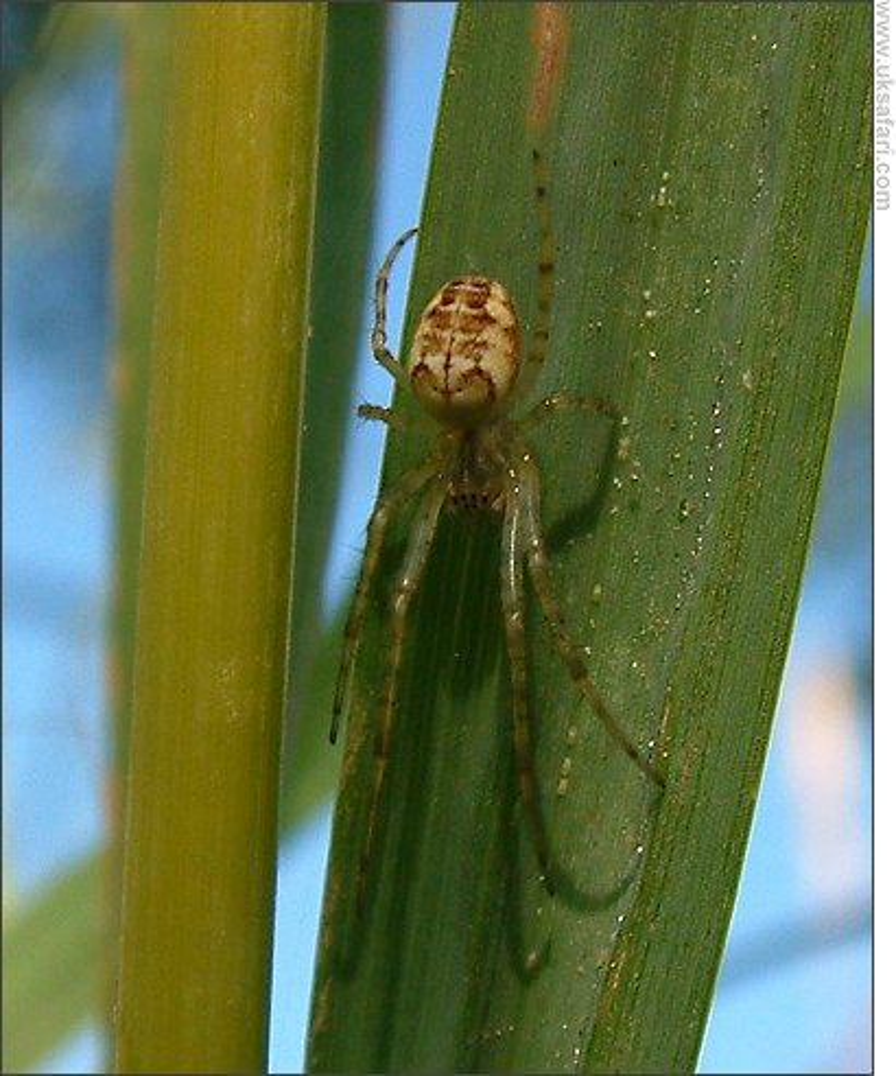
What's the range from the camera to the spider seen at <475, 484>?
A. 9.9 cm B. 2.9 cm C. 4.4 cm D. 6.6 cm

D

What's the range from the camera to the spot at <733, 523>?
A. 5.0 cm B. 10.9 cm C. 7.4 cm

A

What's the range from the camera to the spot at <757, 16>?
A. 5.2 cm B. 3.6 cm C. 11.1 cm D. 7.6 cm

A

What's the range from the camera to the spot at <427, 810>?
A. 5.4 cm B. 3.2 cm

A

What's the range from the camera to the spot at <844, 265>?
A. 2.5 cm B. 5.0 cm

B

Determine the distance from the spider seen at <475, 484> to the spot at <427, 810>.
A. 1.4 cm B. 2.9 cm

A

